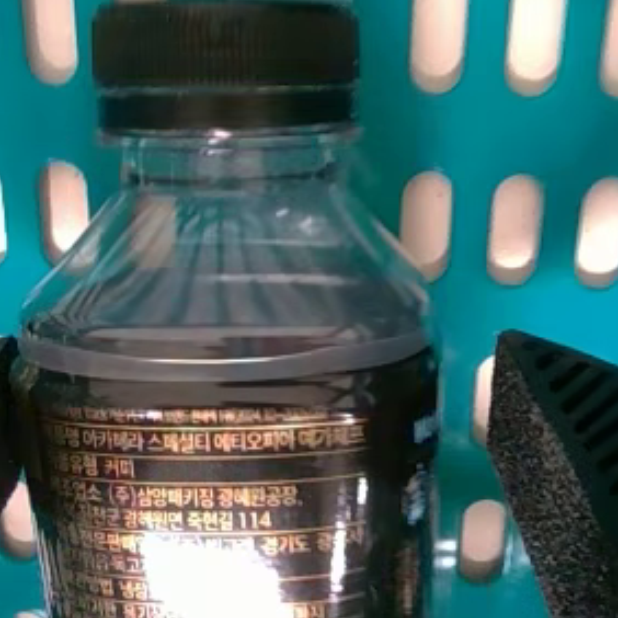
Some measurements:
Please state how far the black cap at (176, 64) has to travel left/right, up/down and forward/back, in directions relative to the camera, to get to the bottle at (226, 373). Give it in cm.
Answer: right: 0.7, then down: 4.2, then back: 0.2
Considering only width, is the black cap at (176, 64) too wide to pass between fingers opened to 3 cm? (yes/no)
Answer: No.
